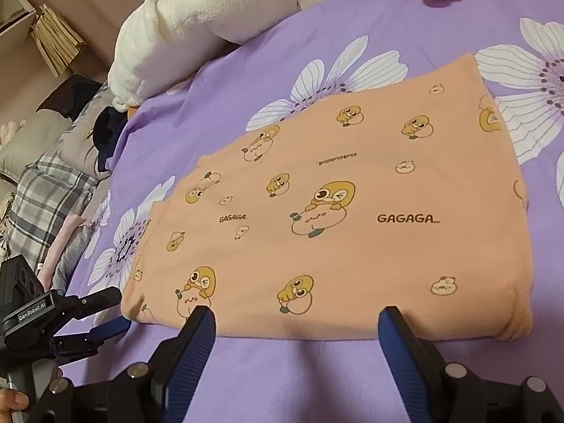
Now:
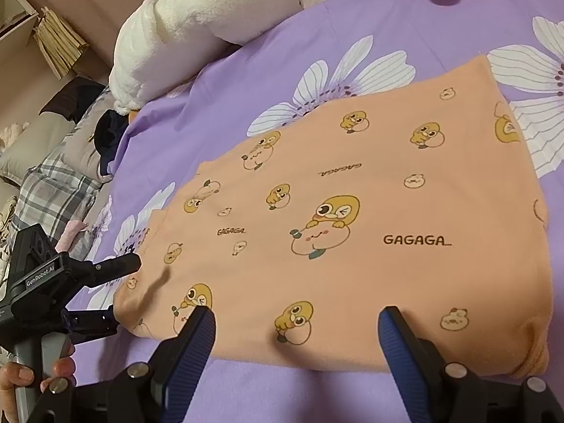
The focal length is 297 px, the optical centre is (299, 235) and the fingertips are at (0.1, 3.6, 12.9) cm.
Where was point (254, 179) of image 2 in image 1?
[254, 170]
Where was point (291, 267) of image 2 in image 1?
[292, 246]
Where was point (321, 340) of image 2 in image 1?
[321, 309]
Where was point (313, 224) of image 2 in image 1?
[311, 208]
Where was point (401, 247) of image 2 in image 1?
[394, 225]
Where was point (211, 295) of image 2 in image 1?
[215, 275]
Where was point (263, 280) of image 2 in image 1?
[265, 259]
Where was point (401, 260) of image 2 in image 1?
[393, 237]
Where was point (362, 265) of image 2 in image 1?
[358, 241]
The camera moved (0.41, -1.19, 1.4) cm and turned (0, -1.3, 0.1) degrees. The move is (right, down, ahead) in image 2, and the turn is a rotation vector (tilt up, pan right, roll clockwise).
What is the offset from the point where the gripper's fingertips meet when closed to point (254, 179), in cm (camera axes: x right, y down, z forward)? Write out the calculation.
Match in image 1: (254, 170)
Lens distortion: small
Without the rotation = (254, 170) rotated by (0, 1.3, -0.1) degrees = (261, 170)
Parallax in y = 170 - 179 = -9 px, too small to triangulate
Depth by eye ~ 26.4 cm
Right of the camera = (x - centre x) * depth / focal length = (254 - 299) * 26.4 / 297 = -4.0 cm
Down from the camera = (y - centre y) * depth / focal length = (179 - 235) * 26.4 / 297 = -5.0 cm
Offset = (right, down, depth) - fingertips = (-4.0, -5.0, 26.4) - (0.1, 3.6, 12.9) = (-4.1, -8.6, 13.5) cm
Between the fingers? no
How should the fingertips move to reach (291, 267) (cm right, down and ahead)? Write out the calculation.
Match in image 1: (292, 246)
Lens distortion: small
Without the rotation = (292, 246) rotated by (0, 1.3, -0.1) degrees = (299, 246)
Parallax in y = 246 - 267 = -21 px
Pixels from centre = 246 - 235 = 11 px
Depth = (focal length * move down - pixels from centre * move ahead) / parallax = (297 * (-1.19) - 11 * 1.4) / (-21) = (-353.43 - 15.4) / (-21) = -368.83 / (-21) = 17.6 cm
Right of the camera = (x - centre x) * depth / focal length = (291 - 299) * 17.6 / 297 = -0.5 cm
Down from the camera = (y - centre y) * depth / focal length = (267 - 235) * 17.6 / 297 = 1.9 cm
Offset = (right, down, depth) - fingertips = (-0.5, 1.9, 17.6) - (0.1, 3.6, 12.9) = (-0.6, -1.7, 4.7) cm
Between the fingers? no
